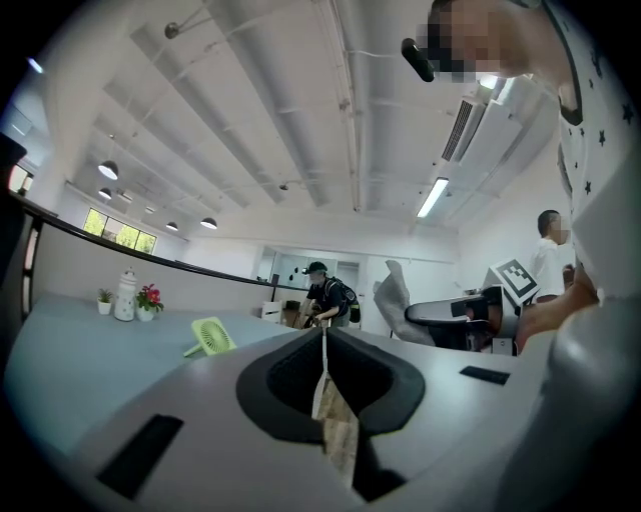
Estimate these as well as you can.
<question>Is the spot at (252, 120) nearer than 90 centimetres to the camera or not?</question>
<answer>nope</answer>
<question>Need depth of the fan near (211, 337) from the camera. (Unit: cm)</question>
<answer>35 centimetres</answer>
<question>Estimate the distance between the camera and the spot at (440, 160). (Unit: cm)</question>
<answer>195 centimetres</answer>
